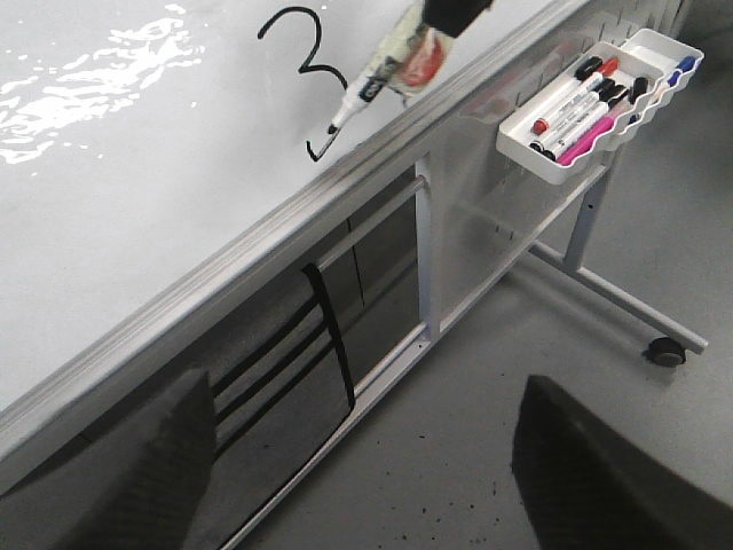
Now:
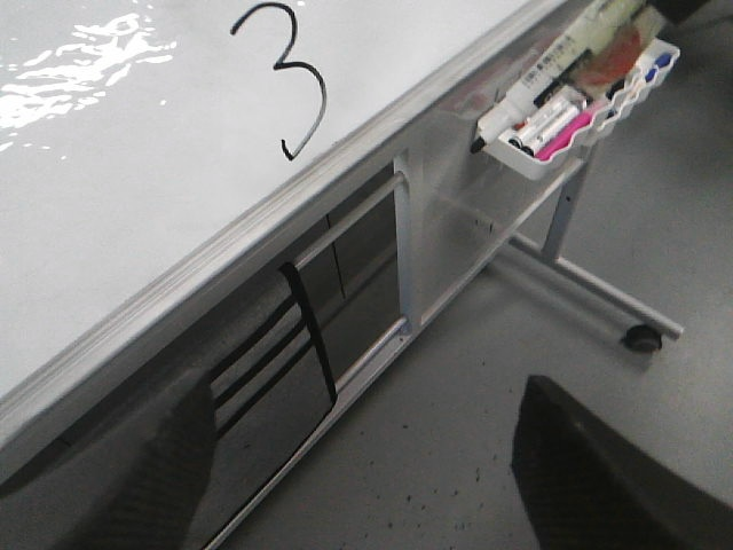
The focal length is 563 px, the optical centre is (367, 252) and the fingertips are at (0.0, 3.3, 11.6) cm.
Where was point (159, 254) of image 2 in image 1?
[187, 252]
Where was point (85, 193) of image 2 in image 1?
[119, 190]
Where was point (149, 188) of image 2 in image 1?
[179, 187]
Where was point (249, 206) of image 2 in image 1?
[275, 206]
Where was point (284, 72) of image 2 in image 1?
[309, 75]
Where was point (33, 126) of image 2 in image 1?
[72, 127]
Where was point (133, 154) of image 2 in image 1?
[165, 153]
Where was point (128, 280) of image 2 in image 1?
[158, 276]
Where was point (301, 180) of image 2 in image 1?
[326, 180]
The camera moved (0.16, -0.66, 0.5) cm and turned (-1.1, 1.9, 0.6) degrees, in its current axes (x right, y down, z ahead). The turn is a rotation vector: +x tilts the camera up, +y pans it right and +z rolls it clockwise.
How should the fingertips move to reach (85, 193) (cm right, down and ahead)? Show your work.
In image 1: (119, 190)
Lens distortion: small
With the camera's turn undone = (119, 190) rotated by (1.1, -1.9, -0.6) degrees = (95, 181)
Parallax in y = 181 − 193 = -12 px
Pixels from centre = 181 − 252 = -71 px
Depth = (focal length × move down − pixels from centre × move ahead) ÷ parallax = (563 × (-0.66) − (-71) × 0.5) ÷ (-12) = (-371.58 − (-35.5)) ÷ (-12) = -336.08 ÷ (-12) = 28.0 cm
Right of the camera = (x − centre x) × depth ÷ focal length = (85 − 367) × 28.0 ÷ 563 = -14.0 cm
Down from the camera = (y − centre y) × depth ÷ focal length = (193 − 252) × 28.0 ÷ 563 = -2.9 cm
From the fingertips = (right, down, depth) − fingertips = (-14.0, -2.9, 28.0) − (0.0, 3.3, 11.6) = (-14.0, -6.2, 16.4) cm
Would the fingertips close on that exact spot? no
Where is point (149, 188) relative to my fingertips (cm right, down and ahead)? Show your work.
In image 1: (179, 187)
Lens distortion: small
With the camera's turn undone = (179, 187) rotated by (1.1, -1.9, -0.6) degrees = (157, 177)
Parallax in y = 177 − 188 = -11 px
Pixels from centre = 177 − 252 = -75 px
Depth = (focal length × move down − pixels from centre × move ahead) ÷ parallax = (563 × (-0.66) − (-75) × 0.5) ÷ (-11) = (-371.58 − (-37.5)) ÷ (-11) = -334.08 ÷ (-11) = 30.4 cm
Right of the camera = (x − centre x) × depth ÷ focal length = (149 − 367) × 30.4 ÷ 563 = -11.8 cm
Down from the camera = (y − centre y) × depth ÷ focal length = (188 − 252) × 30.4 ÷ 563 = -3.5 cm
From the fingertips = (right, down, depth) − fingertips = (-11.8, -3.5, 30.4) − (0.0, 3.3, 11.6) = (-11.8, -6.8, 18.8) cm
Would the fingertips close on that exact spot? no
